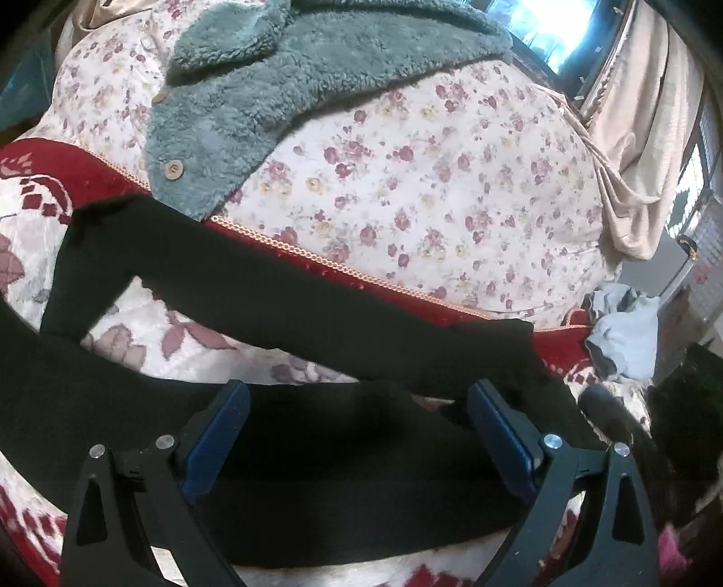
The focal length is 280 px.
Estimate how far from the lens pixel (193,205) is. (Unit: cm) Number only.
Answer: 28.7
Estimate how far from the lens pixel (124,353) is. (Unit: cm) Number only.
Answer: 19.0
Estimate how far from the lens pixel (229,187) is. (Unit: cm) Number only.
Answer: 30.5
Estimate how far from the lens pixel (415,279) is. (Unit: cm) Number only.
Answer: 43.5
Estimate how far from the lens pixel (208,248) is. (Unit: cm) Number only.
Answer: 25.0
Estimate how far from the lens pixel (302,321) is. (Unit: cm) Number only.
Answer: 27.0
